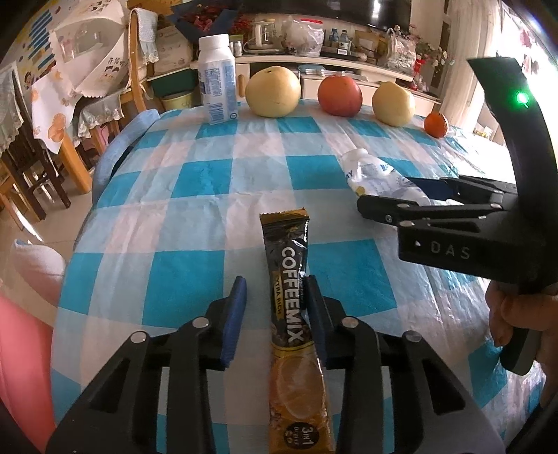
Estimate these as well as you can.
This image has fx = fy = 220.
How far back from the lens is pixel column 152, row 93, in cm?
Approx. 101.4 cm.

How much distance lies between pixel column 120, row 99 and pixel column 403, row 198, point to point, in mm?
Approx. 1346 mm.

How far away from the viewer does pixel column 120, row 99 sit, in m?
Approx. 0.790 m.

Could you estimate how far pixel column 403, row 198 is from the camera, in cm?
Approx. 13.8 cm.

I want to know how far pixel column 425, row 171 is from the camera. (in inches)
Approx. 8.6 in.

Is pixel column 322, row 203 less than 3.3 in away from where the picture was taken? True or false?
False.

